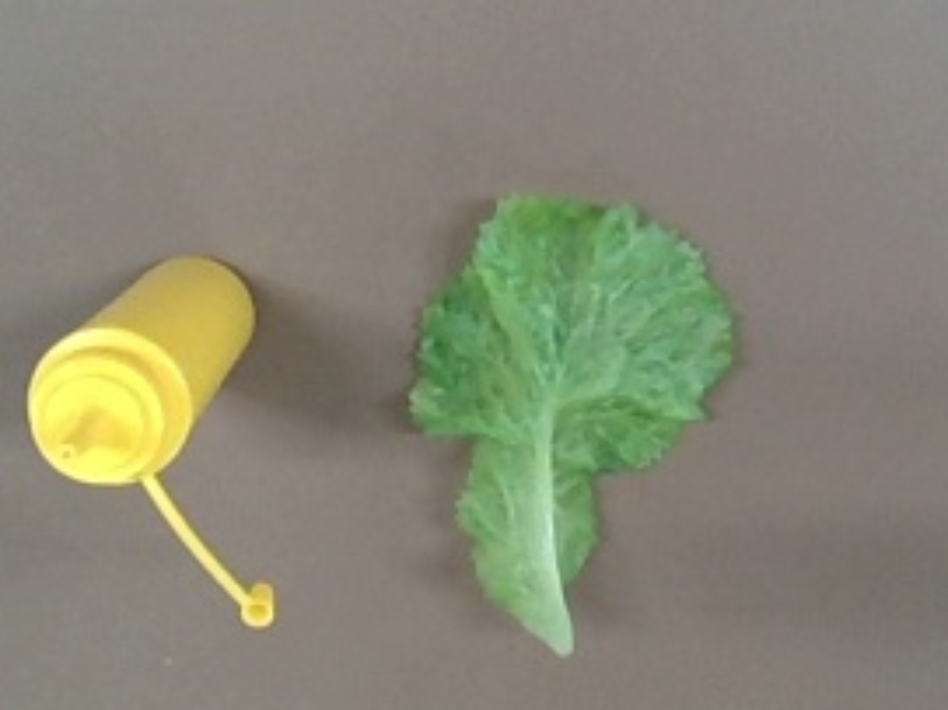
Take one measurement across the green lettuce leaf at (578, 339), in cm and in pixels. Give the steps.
Physical size ~ 13.8 cm
Opposite edges: (468, 532), (645, 222)
Apparent size = sqrt((645 - 468)**2 + (532 - 222)**2) = 357 px
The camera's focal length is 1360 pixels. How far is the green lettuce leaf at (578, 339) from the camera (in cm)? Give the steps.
Depth = focal length * physical size / apparent size = 1360 * 13.8 / 357 = 52.6 cm
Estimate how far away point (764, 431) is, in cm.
54.2
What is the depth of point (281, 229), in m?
0.522
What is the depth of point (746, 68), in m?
0.508
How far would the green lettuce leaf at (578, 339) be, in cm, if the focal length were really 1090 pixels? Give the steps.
Depth = focal length * physical size / apparent size = 1090 * 13.8 / 357 = 42.1 cm
